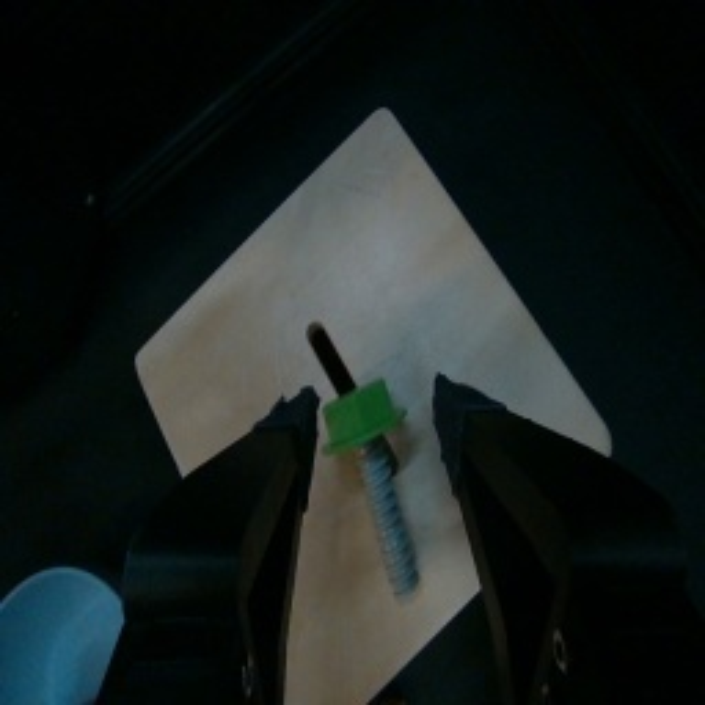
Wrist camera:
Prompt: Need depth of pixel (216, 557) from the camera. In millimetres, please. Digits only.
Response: 71

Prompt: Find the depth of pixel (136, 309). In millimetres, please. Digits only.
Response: 325

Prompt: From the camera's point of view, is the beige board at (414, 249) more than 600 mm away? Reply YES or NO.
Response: NO

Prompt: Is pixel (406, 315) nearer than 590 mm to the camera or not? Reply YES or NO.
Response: YES

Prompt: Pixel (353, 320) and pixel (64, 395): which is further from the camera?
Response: pixel (64, 395)

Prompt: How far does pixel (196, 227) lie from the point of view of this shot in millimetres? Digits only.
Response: 331

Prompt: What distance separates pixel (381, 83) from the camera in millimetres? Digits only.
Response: 331

